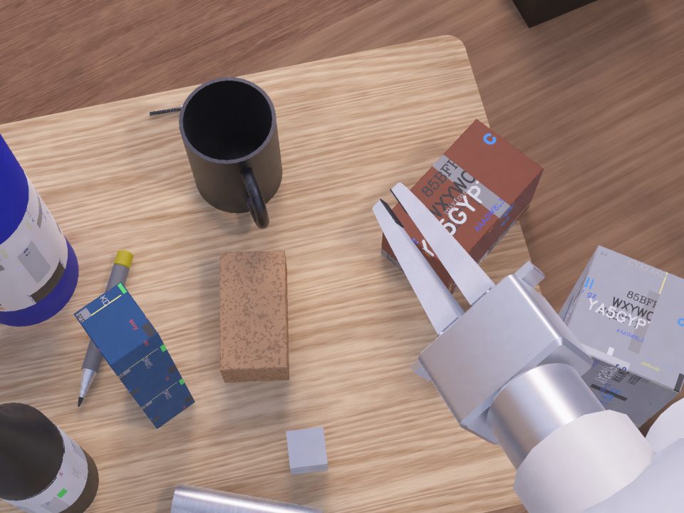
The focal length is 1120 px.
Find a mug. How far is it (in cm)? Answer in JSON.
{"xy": [233, 134], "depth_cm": 95.4}
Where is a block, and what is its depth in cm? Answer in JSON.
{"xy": [307, 450], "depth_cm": 83.5}
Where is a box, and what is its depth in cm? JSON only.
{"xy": [472, 196], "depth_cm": 85.3}
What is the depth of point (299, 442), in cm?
83.8
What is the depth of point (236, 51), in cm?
178.8
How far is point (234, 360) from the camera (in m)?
0.850
